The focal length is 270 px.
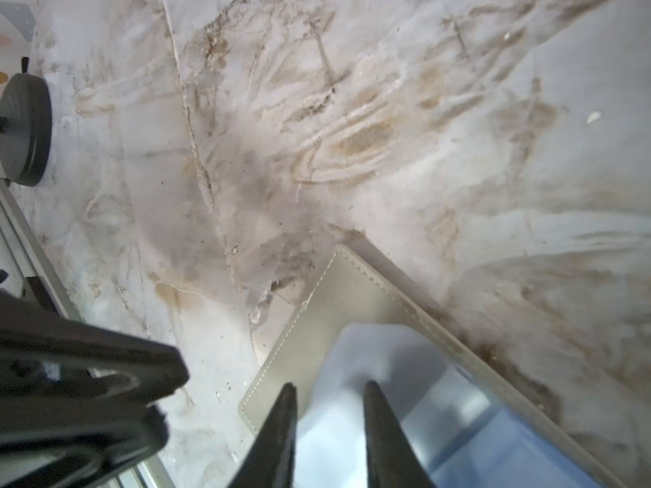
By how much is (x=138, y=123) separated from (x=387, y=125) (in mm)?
193

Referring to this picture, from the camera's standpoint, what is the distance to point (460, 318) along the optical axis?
0.316 feet

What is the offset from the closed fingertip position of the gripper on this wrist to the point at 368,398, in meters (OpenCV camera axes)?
(0.013, -0.005, -0.011)

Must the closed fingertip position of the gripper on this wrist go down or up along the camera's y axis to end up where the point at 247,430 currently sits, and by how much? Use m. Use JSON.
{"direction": "down", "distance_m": 0.045}

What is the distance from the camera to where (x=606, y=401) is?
0.08 metres

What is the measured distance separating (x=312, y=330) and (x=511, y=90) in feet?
0.38

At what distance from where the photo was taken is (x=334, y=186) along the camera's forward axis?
4.79 inches

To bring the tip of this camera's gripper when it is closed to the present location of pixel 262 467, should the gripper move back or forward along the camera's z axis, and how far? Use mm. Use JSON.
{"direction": "back", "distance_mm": 33}

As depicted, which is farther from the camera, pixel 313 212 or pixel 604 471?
pixel 313 212

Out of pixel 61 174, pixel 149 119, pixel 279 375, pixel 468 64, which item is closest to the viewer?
pixel 468 64

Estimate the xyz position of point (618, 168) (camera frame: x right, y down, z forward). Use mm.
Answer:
(83, -20, 76)

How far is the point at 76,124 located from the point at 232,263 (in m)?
0.24

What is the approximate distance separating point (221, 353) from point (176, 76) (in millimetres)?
167

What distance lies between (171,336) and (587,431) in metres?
0.21

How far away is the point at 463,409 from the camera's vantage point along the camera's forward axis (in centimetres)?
8.7

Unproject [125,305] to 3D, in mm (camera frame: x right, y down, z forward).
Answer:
(-154, 45, 215)

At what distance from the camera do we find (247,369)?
0.491 ft

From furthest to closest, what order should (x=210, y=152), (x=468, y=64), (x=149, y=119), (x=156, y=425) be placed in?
1. (x=149, y=119)
2. (x=210, y=152)
3. (x=468, y=64)
4. (x=156, y=425)

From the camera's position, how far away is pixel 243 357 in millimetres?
151

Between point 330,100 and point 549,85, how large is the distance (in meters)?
0.08

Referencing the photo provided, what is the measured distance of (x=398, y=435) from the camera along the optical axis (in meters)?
0.07

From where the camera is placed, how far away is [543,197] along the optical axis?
0.08 metres

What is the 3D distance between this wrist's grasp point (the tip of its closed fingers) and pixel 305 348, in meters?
0.04

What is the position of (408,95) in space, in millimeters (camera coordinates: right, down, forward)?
(32, -54, 105)

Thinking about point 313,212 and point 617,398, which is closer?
point 617,398

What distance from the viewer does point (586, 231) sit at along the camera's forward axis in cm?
7.9

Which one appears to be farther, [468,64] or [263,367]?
[263,367]
